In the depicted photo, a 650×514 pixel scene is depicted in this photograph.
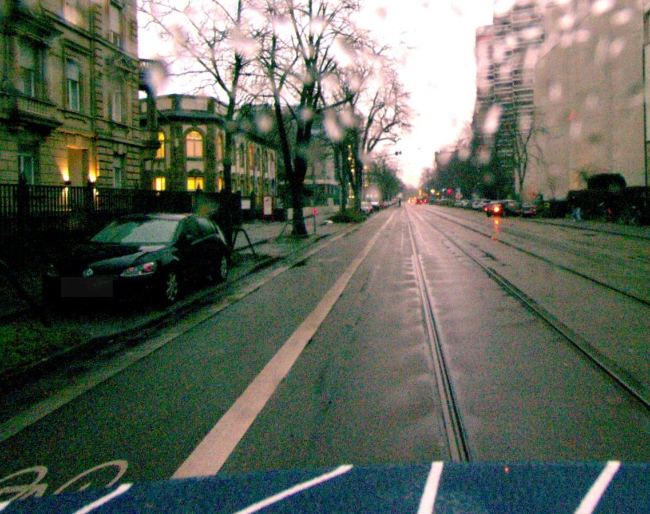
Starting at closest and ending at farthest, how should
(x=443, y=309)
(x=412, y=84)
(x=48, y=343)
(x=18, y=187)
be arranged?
(x=48, y=343)
(x=443, y=309)
(x=18, y=187)
(x=412, y=84)

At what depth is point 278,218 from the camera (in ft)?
132

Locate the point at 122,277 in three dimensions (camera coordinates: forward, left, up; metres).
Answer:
(8.53, 2.81, -0.25)

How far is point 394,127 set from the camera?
55514mm

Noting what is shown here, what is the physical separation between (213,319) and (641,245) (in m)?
13.5

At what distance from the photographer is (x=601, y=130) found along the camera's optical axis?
149 ft

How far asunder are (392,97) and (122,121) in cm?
3065

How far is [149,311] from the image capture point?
931 cm

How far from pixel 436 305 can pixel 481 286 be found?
1.69m

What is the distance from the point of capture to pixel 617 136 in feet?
126

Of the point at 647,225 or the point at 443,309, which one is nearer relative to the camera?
the point at 443,309

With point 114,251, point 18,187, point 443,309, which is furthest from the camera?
point 18,187

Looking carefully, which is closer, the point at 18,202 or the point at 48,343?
the point at 48,343

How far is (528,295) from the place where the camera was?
27.0 feet

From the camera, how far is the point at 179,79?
1390 cm

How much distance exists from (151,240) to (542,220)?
2711cm

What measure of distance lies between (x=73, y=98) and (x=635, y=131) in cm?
3833

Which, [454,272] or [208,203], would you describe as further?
[208,203]

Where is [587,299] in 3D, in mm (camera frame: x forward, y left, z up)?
(7728, -4199, -705)

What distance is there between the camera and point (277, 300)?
9690 mm

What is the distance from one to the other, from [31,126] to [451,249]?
682 inches

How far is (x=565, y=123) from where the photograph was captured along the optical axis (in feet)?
192

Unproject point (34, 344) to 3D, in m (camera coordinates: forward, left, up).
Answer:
(6.89, 3.13, -0.94)
